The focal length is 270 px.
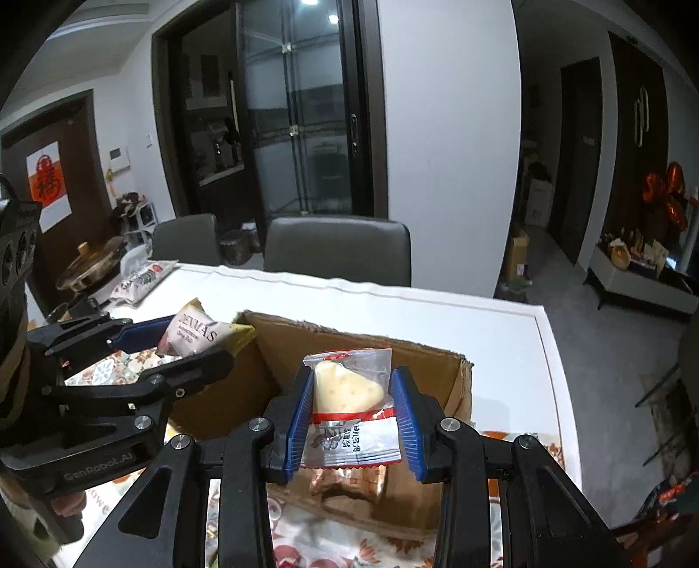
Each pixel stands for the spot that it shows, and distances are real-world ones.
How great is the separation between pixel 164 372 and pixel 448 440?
0.397 ft

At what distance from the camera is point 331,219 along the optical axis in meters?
0.613

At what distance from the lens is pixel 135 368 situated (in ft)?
1.282

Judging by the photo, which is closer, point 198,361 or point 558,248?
point 198,361

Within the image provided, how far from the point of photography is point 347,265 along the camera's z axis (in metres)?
0.606

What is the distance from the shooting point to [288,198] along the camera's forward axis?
1451mm

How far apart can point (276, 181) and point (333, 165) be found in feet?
1.211

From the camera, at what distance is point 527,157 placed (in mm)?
2497

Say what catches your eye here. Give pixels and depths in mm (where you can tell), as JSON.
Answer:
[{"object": "pot", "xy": [88, 267]}, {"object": "yellow cheese-shaped snack", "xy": [350, 389], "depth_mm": 115}]

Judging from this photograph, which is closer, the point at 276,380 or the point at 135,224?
the point at 276,380

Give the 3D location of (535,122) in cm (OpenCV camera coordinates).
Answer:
(236.3, -231.9, 231.0)

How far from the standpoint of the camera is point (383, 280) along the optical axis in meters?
0.586

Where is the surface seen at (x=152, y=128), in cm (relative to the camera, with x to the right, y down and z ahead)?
(-140.6, -120.9, 118.4)

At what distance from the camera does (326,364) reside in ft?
0.405

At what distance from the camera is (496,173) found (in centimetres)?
95.1

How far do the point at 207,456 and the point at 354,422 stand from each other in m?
0.062

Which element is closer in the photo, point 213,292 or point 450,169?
point 213,292

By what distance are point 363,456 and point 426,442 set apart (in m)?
0.038
